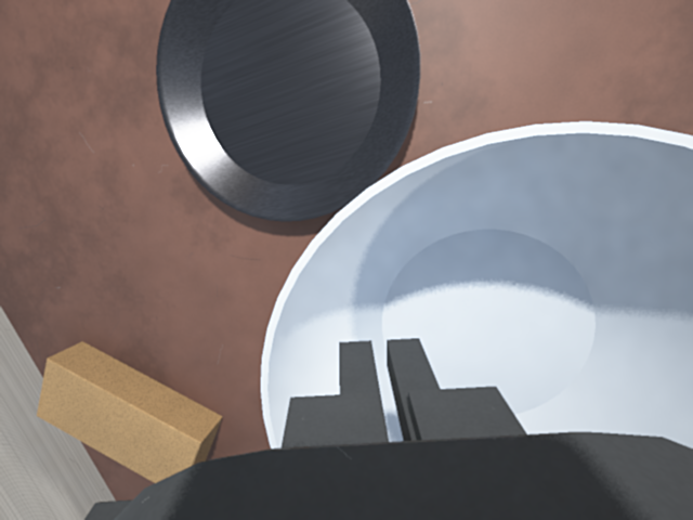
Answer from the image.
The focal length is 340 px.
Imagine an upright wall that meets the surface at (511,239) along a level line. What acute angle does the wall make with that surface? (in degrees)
90 degrees
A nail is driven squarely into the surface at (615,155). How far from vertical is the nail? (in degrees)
76 degrees
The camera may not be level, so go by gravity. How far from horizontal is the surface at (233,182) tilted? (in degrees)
28 degrees
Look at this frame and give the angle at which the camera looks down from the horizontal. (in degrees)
73 degrees
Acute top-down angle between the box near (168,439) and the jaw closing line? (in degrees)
26 degrees
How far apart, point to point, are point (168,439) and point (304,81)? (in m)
0.27 m
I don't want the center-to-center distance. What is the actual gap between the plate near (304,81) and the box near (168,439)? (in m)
0.17 m
